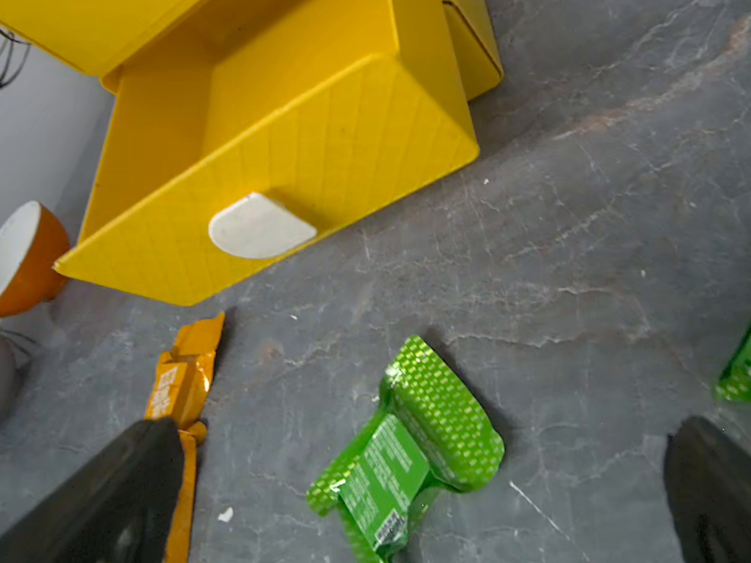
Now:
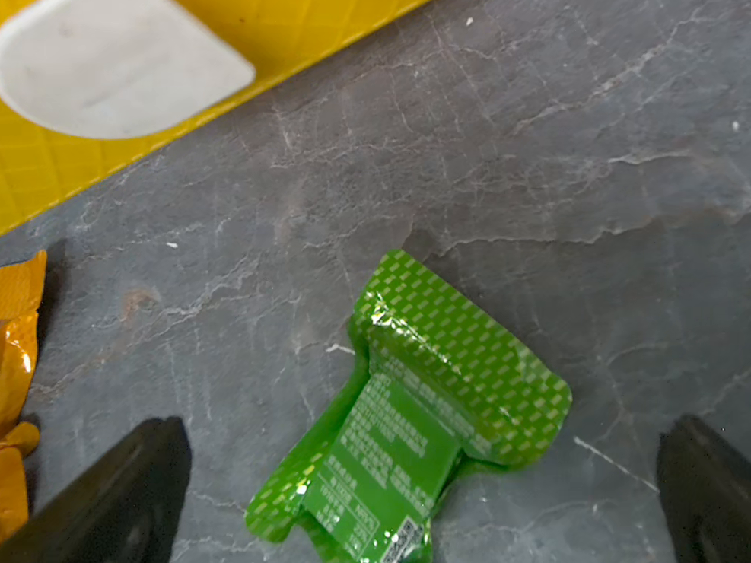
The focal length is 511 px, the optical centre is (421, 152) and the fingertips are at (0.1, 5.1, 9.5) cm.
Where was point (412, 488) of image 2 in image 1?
[399, 491]
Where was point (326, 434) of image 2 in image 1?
[357, 450]
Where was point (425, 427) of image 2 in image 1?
[412, 453]
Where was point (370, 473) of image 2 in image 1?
[377, 478]
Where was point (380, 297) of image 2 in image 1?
[403, 366]
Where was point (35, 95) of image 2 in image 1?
[224, 240]
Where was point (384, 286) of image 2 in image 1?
[405, 359]
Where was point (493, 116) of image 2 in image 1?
[491, 250]
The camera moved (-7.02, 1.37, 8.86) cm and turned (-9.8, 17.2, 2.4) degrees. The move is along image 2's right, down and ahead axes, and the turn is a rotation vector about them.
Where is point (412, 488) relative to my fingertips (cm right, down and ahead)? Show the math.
Match in image 1: (399, 491)
Lens distortion: small
With the camera's turn undone = (399, 491) rotated by (9.8, -17.2, -2.4) degrees = (260, 394)
Shift in x = 260 - 412 = -152 px
Pixels from centre = 260 - 421 = -161 px
Depth = (focal length × move right - pixels from centre × move ahead) / shift = (511 × (-7.02) - (-161) × 8.86) / (-152) = (-3587.22 - (-1426.46)) / (-152) = -2160.76 / (-152) = 14.2 cm
Right of the camera ≈ -0.2 cm
Down from the camera ≈ 8.7 cm
Offset = (right, down, depth) - fingertips = (-0.2, 8.7, 14.2) - (0.1, 5.1, 9.5) = (-0.3, 3.6, 4.7) cm
Between the fingers? no
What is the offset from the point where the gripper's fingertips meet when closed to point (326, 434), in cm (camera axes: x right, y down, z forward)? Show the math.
Match in image 1: (357, 450)
Lens distortion: small
With the camera's turn undone = (357, 450) rotated by (9.8, -17.2, -2.4) degrees = (214, 366)
Shift in x = 214 - 326 = -112 px
Pixels from centre = 214 - 421 = -207 px
Depth = (focal length × move right - pixels from centre × move ahead) / shift = (511 × (-7.02) - (-207) × 8.86) / (-112) = (-3587.22 - (-1834.02)) / (-112) = -1753.2 / (-112) = 15.7 cm
Right of the camera ≈ -2.9 cm
Down from the camera ≈ 8.1 cm
Offset = (right, down, depth) - fingertips = (-2.9, 8.1, 15.7) - (0.1, 5.1, 9.5) = (-3.0, 3.0, 6.2) cm
Between the fingers? no
